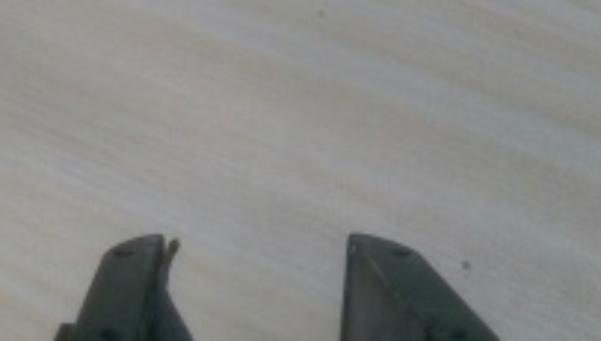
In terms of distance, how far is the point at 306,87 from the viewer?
17.0 centimetres

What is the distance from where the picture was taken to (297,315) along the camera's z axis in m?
0.15

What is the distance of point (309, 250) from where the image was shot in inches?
6.13

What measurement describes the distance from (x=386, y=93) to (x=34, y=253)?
98 mm

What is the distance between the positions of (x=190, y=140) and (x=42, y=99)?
43mm

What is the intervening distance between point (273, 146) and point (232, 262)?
3.1cm

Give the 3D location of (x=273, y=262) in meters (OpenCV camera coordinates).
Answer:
(-0.007, 0.022, 0.155)

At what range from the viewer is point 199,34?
17.6 centimetres

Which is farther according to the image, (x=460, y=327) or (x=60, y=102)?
(x=60, y=102)

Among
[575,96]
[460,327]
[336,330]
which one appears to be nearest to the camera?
[460,327]

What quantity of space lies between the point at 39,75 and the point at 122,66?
23mm

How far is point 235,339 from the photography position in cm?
14.8

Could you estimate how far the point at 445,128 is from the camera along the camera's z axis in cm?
16.6

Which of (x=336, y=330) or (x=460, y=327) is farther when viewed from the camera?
(x=336, y=330)

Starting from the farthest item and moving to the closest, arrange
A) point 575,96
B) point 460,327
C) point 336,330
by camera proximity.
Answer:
1. point 575,96
2. point 336,330
3. point 460,327

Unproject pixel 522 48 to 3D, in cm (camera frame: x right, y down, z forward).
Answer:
(5.3, -2.9, 17.3)

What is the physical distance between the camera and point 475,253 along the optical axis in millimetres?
156

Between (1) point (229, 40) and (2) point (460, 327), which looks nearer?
(2) point (460, 327)

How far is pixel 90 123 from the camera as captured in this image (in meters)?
0.17

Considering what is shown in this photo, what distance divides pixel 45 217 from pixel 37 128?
25 millimetres

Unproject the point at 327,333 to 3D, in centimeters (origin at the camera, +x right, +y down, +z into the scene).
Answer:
(0.6, 3.8, 14.9)

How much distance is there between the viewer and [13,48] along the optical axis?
0.17 metres

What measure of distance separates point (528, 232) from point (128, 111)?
10.2cm
